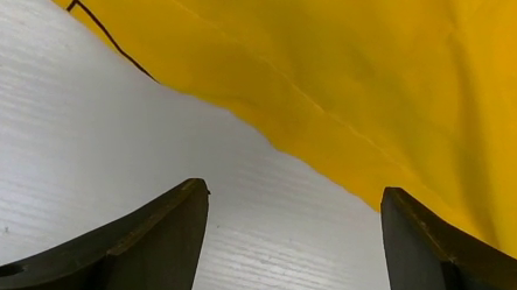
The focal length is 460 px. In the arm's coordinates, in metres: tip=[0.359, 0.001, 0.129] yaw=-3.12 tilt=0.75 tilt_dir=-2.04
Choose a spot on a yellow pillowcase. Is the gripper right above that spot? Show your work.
Yellow pillowcase: pixel (454, 32)
Where the gripper would land: (217, 126)
Gap right in the picture ≈ 0.127 m
Gap up in the picture ≈ 0.050 m
Picture right, in the arm's axes = (cos(yaw), sin(yaw)) = (cos(-3.12), sin(-3.12)) = (-1.000, -0.022)
Picture up, in the arm's axes = (-sin(yaw), cos(yaw)) = (0.022, -1.000)
Move = gap right × picture right + gap up × picture up = 0.127 × (-1.000, -0.022) + 0.050 × (0.022, -1.000) = (-0.126, -0.053) m
Goal = tip + move = (0.359, 0.001) + (-0.126, -0.053) = (0.233, -0.052) m
Distance to move = √((-0.126)² + (-0.053)²) = 0.137 m
Lined up (within 0.02 m)? 0.137 ≥ 0.02, so no
